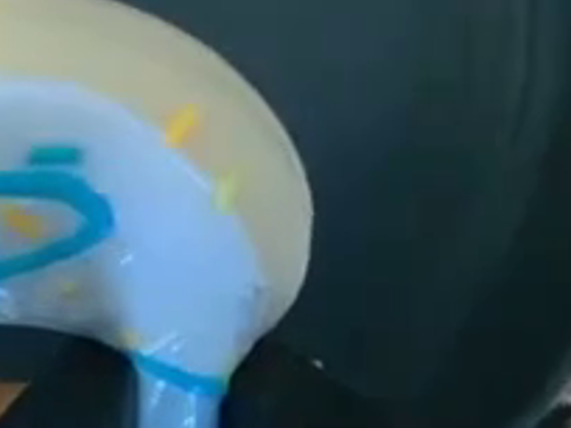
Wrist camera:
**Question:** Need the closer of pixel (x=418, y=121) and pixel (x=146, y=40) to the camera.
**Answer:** pixel (x=146, y=40)

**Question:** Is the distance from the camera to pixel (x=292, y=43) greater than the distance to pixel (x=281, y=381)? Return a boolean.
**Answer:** True

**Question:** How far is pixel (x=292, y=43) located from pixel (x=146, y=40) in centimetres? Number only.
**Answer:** 6.0

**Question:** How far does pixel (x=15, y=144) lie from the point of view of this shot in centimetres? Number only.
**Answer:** 8.5

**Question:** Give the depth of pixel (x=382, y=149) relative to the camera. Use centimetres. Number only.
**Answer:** 15.1

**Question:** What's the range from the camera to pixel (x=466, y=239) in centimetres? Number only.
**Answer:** 15.2

